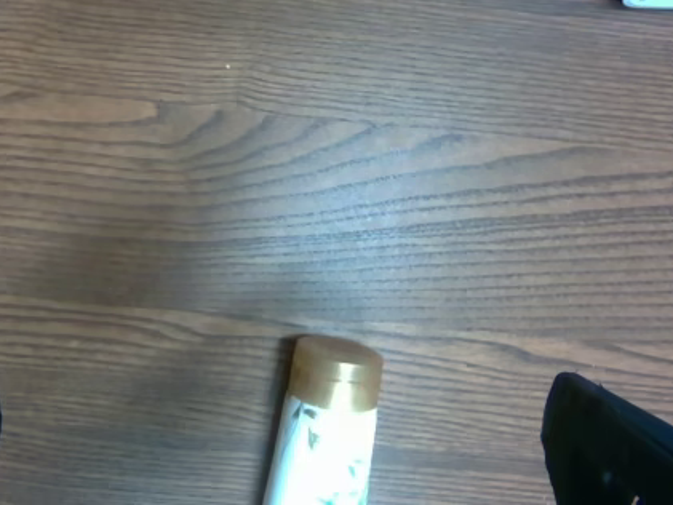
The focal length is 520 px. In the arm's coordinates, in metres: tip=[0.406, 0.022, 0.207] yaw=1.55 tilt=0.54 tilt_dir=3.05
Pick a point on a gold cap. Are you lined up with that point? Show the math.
Gold cap: pixel (334, 366)
Spot straight below the gripper: (246, 306)
Gap right in the image ≈ 0.044 m
Gap up in the image ≈ -0.026 m
Image right, in the arm's axes = (cos(yaw), sin(yaw)) = (cos(1.55), sin(1.55)) = (0.021, 1.000)
Image up, in the arm's axes = (-sin(yaw), cos(yaw)) = (-1.000, 0.021)
Move = gap right × image right + gap up × image up = 0.044 × (0.021, 1.000) + (-0.026) × (-1.000, 0.021) = (0.027, 0.043) m
Goal = tip + move = (0.406, 0.022) + (0.027, 0.043) = (0.433, 0.065) m
Length of the move = √(0.027² + 0.043²) = 0.051 m
Lined up (within 0.02 m)? 0.051 ≥ 0.02, so no
